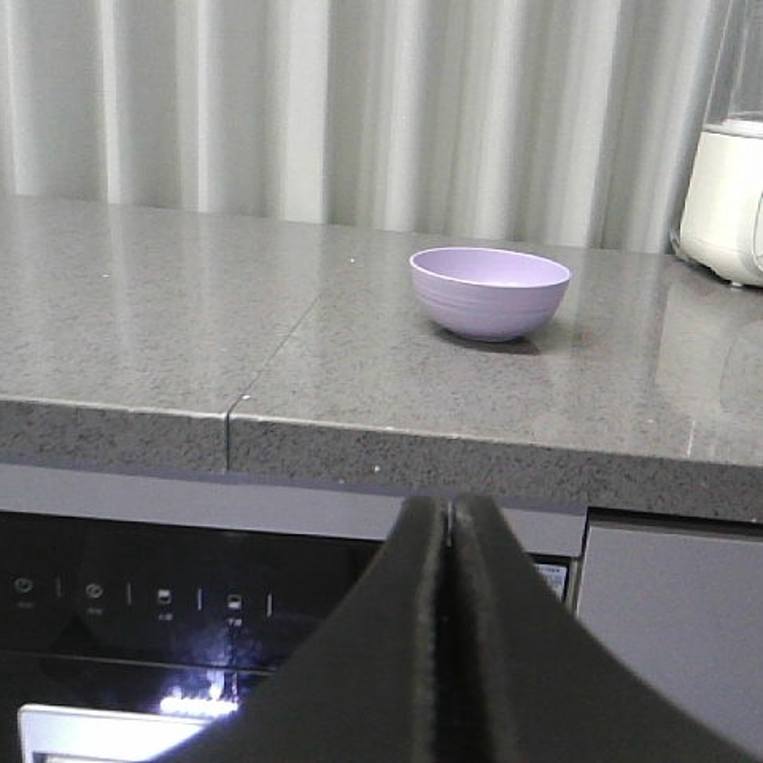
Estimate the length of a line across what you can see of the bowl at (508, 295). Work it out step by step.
Physical size ≈ 11.5 cm
Opposite edges: (415, 290), (559, 298)
Apparent size = √((559 - 415)² + (298 - 290)²) = 144 px
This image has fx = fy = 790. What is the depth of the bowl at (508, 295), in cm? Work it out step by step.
Depth = focal length × physical size / apparent size = 790 × 11.5 / 144 = 63.1 cm
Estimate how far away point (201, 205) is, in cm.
108.6
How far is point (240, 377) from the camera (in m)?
0.535
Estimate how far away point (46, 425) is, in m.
0.479
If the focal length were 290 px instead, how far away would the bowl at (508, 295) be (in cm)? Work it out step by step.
Depth = focal length × physical size / apparent size = 290 × 11.5 / 144 = 23.2 cm
